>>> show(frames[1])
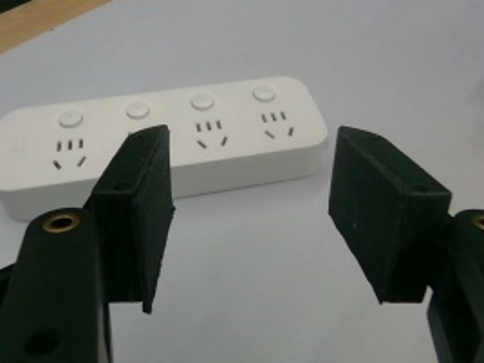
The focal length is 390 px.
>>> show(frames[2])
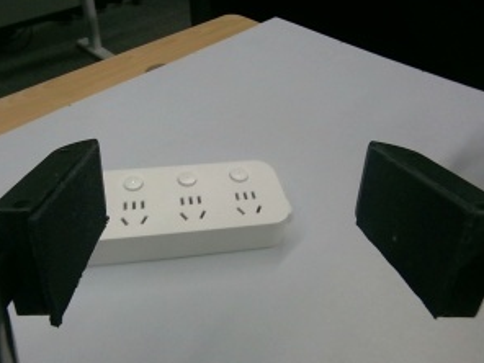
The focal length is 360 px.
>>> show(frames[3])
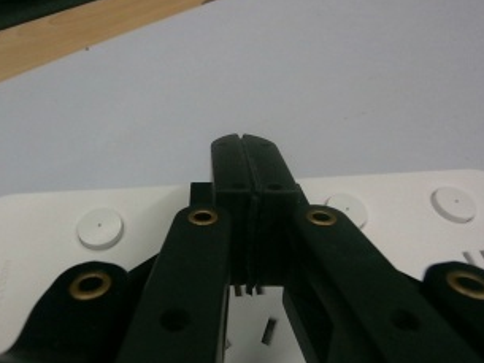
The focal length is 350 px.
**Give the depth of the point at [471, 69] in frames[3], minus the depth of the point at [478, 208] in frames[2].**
181 mm

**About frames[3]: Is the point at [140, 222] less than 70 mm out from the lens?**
no

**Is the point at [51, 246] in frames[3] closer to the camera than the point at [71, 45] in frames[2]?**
yes

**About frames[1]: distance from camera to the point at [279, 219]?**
245 mm

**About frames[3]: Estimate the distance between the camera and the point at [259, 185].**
85 mm

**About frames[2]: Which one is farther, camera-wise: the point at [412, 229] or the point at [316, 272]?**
the point at [316, 272]

